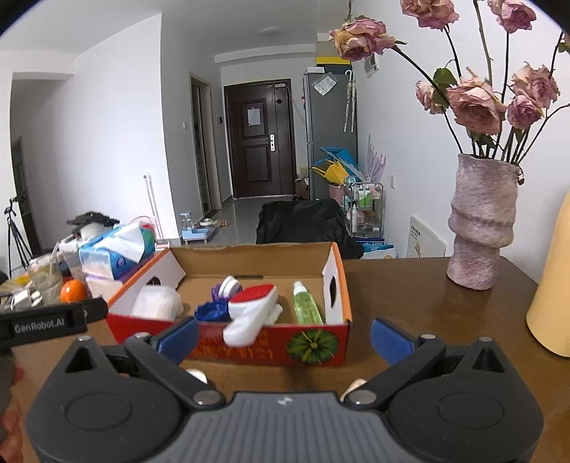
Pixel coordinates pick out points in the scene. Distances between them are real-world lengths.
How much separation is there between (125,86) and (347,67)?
2.463m

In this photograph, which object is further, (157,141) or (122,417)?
(157,141)

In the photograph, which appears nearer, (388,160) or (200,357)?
(200,357)

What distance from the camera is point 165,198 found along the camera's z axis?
2563 millimetres

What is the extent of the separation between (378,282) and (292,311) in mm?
175

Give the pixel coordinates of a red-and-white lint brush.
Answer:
(251, 309)

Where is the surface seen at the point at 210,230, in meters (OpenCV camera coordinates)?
(-0.870, -0.299, 2.926)

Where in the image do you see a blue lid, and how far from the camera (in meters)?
(211, 311), 0.382 meters

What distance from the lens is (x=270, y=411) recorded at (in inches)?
2.02

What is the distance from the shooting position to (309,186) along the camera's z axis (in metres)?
3.119

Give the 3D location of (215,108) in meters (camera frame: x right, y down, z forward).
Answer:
(-1.162, -2.448, 3.748)

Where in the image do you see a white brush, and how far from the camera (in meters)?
(224, 286), 0.412 meters

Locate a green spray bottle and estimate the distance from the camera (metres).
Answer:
(305, 306), 0.369 metres

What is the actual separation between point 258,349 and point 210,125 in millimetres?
4086

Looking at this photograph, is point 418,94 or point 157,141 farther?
point 157,141

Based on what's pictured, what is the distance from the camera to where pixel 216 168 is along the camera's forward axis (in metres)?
3.860

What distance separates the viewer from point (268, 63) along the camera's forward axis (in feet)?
12.063

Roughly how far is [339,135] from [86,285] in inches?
110.53

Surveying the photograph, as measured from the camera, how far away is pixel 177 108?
8.293 ft

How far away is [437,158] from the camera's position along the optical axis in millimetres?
989

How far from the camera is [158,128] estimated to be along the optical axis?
224.8cm

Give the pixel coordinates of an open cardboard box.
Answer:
(227, 350)
